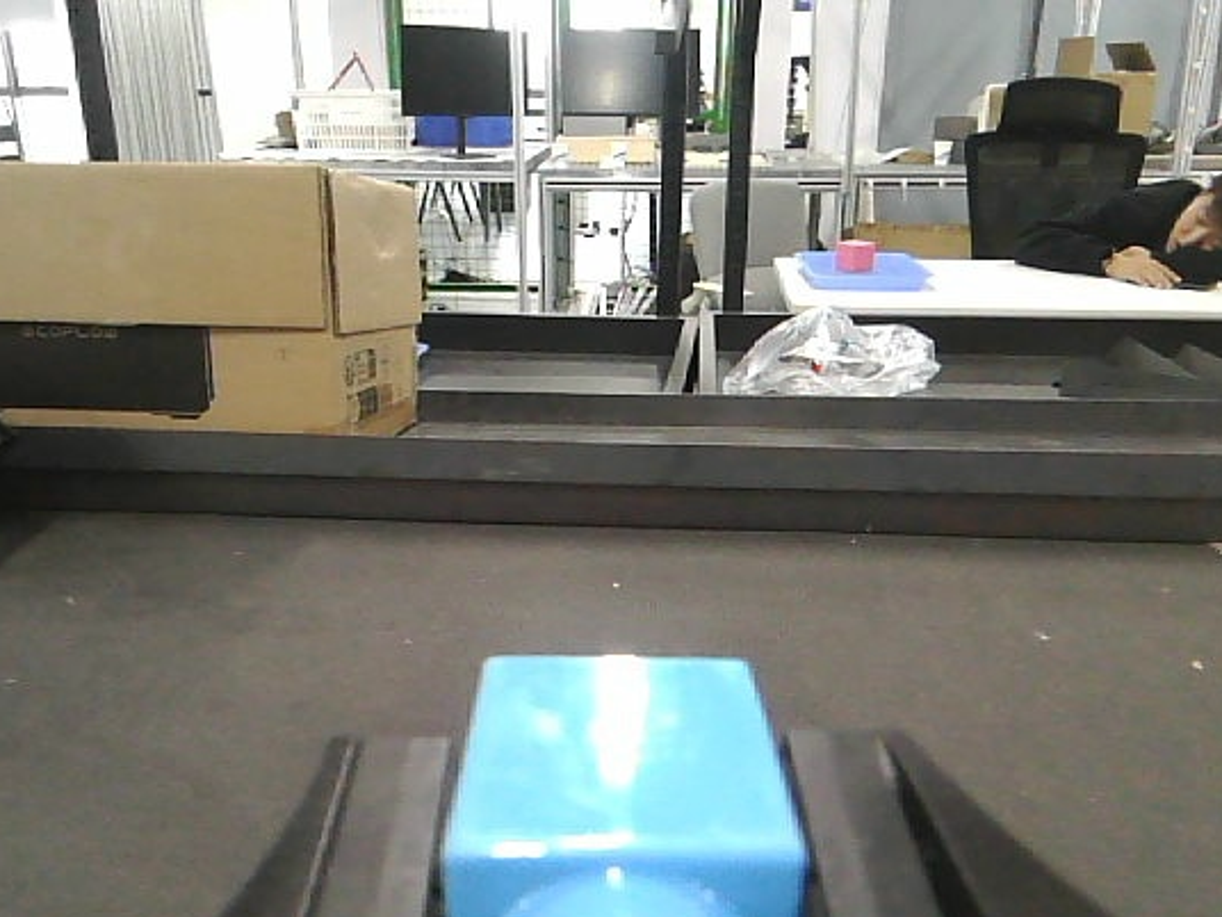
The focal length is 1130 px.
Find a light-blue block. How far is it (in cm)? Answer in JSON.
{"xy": [621, 788], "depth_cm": 9.5}
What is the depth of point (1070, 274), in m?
2.292
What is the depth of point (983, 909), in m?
0.082
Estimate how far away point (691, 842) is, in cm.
8.9
